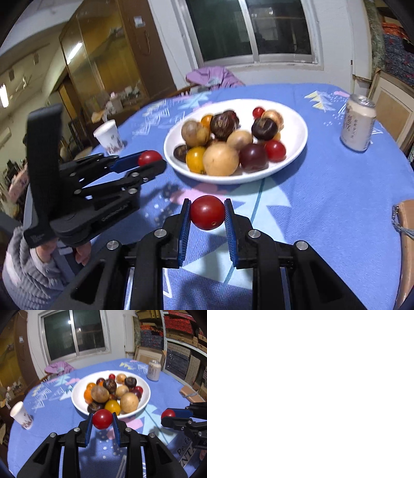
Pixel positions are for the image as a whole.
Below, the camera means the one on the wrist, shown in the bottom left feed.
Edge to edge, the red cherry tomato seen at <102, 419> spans 3.1 centimetres.
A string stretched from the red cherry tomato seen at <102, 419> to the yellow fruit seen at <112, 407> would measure 7.0 centimetres.
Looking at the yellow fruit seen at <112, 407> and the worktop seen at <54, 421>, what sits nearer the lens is the yellow fruit.
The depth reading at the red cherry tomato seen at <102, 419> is 10.3 centimetres.
